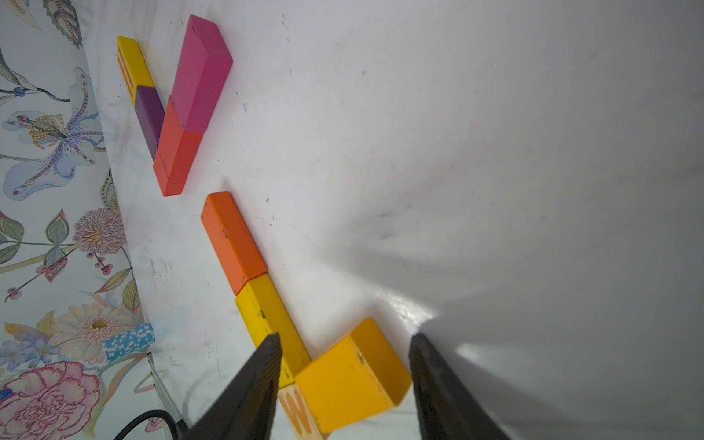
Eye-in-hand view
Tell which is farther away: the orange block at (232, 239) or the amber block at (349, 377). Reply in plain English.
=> Ranking the orange block at (232, 239) and the amber block at (349, 377) by depth, the farther comes out as the orange block.
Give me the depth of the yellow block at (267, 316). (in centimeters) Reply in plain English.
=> The range from the camera to the yellow block at (267, 316) is 14.2 cm.
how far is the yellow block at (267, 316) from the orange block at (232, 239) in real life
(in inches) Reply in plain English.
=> The real-world distance between the orange block at (232, 239) and the yellow block at (267, 316) is approximately 1.9 in.
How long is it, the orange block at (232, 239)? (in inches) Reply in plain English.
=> Measured along its longest side, the orange block at (232, 239) is about 2.3 in.
